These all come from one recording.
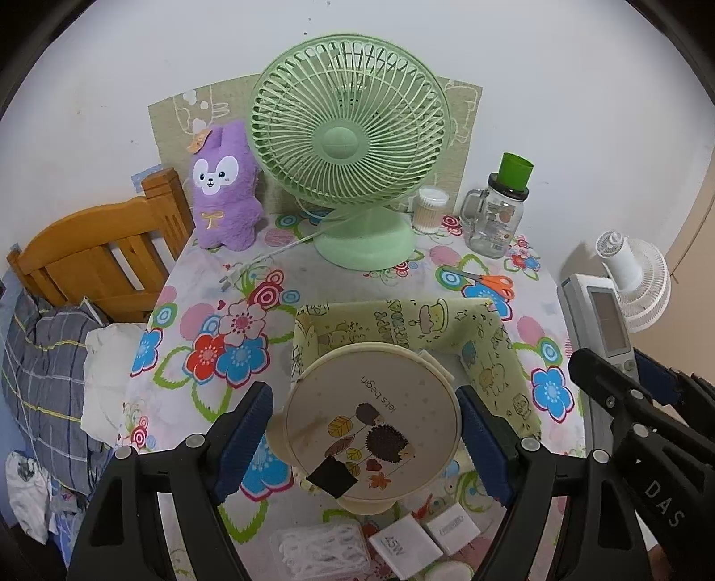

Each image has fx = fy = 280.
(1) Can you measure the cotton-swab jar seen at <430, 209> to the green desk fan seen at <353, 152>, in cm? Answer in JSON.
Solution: {"estimate_cm": 24.9}
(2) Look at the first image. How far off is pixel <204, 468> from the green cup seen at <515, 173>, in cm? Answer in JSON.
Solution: {"estimate_cm": 46.4}
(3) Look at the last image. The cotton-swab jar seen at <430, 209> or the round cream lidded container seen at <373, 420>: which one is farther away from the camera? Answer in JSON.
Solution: {"estimate": "cotton-swab jar"}
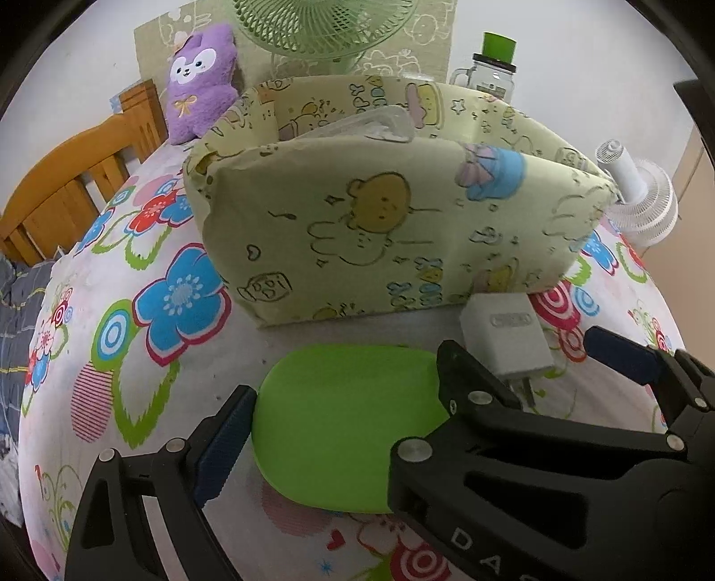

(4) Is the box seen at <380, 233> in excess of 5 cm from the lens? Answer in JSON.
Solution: {"estimate": true}
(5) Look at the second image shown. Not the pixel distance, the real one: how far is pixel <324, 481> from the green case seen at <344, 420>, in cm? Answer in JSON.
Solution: {"estimate_cm": 2.5}
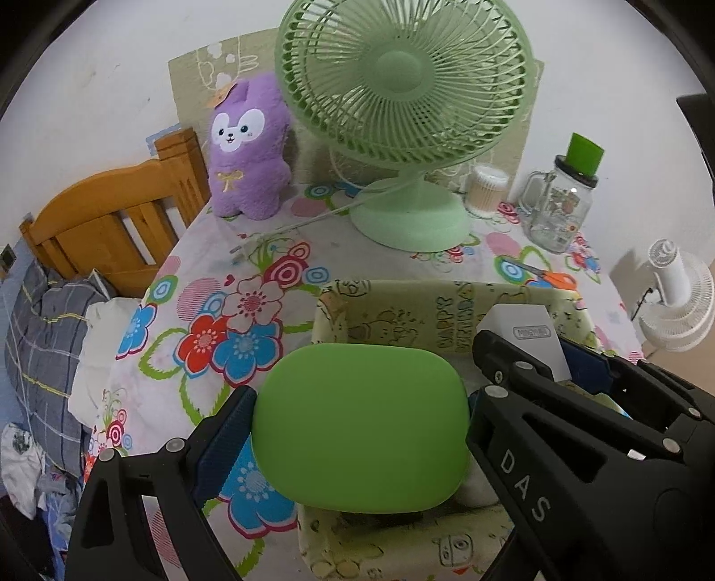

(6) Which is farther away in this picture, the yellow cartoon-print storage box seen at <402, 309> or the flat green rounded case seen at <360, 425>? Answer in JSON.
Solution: {"estimate": "yellow cartoon-print storage box"}
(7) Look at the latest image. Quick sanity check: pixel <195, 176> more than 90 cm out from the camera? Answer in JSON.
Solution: {"estimate": false}
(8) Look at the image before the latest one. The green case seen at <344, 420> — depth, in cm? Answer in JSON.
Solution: {"estimate_cm": 9.9}
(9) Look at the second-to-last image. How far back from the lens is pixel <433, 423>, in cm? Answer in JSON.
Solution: {"estimate_cm": 9.8}
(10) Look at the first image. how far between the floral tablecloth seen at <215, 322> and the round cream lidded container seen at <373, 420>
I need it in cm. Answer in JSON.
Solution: {"estimate_cm": 32.3}
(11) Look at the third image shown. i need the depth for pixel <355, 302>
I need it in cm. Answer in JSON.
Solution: {"estimate_cm": 16.8}
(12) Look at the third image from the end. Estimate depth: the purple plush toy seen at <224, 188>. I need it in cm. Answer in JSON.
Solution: {"estimate_cm": 36.0}
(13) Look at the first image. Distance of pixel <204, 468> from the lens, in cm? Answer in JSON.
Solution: {"estimate_cm": 6.2}
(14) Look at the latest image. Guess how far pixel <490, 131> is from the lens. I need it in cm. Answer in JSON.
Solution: {"estimate_cm": 17.6}
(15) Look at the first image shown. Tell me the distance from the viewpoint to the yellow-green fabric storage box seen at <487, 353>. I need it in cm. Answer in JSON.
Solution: {"estimate_cm": 25.4}
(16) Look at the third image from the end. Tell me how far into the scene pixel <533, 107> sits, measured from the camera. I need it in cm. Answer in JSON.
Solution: {"estimate_cm": 33.2}
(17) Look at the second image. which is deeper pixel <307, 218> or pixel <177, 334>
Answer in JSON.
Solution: {"estimate": "pixel <177, 334>"}
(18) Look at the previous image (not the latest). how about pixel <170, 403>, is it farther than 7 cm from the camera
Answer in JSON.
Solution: {"estimate": true}
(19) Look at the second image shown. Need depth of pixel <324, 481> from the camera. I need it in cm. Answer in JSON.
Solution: {"estimate_cm": 8.8}
